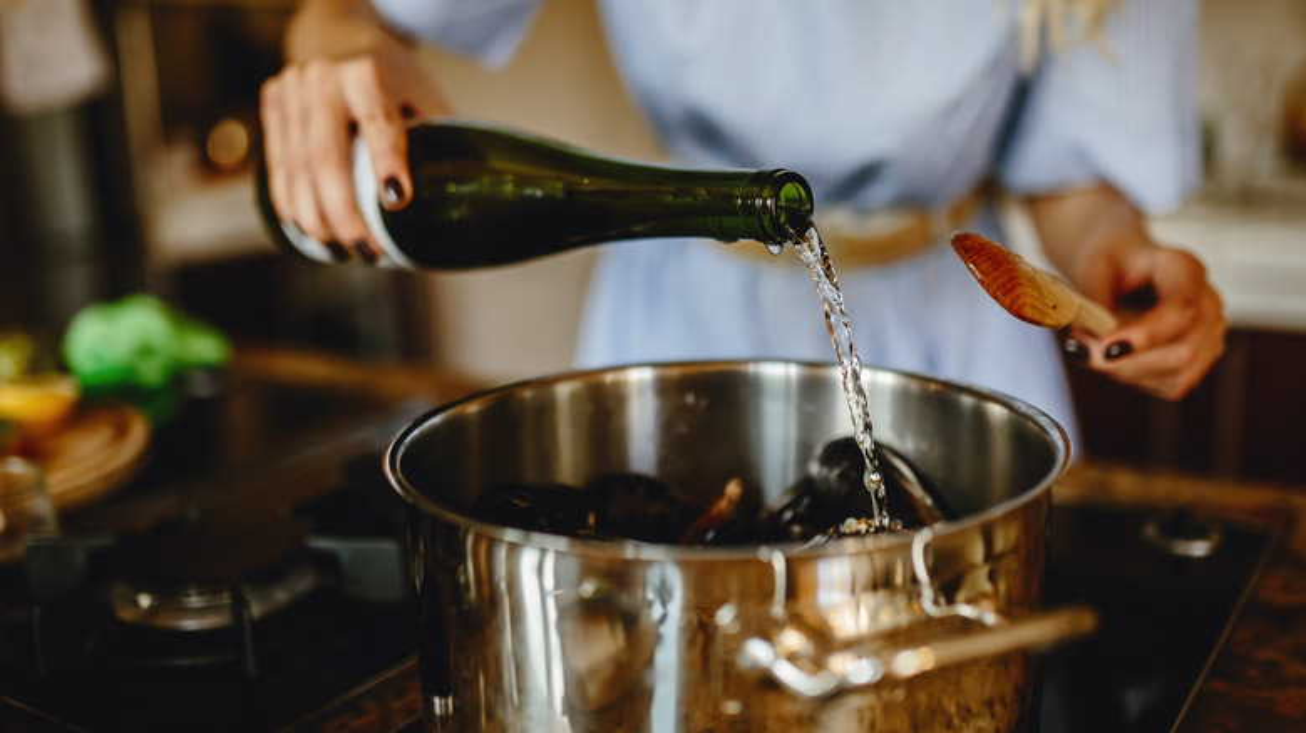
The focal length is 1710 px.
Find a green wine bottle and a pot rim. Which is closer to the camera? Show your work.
Green wine bottle: at (550, 201), depth: about 98.3 cm
Pot rim: at (714, 551), depth: about 62.1 cm
Depths: 62.1 < 98.3
Closer to the camera: pot rim
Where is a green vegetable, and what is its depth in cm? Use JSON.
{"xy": [138, 343], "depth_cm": 134.4}
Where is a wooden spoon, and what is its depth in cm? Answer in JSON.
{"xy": [1028, 288], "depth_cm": 76.9}
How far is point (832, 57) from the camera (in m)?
1.148
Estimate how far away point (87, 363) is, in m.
1.335
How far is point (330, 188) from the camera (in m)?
0.894
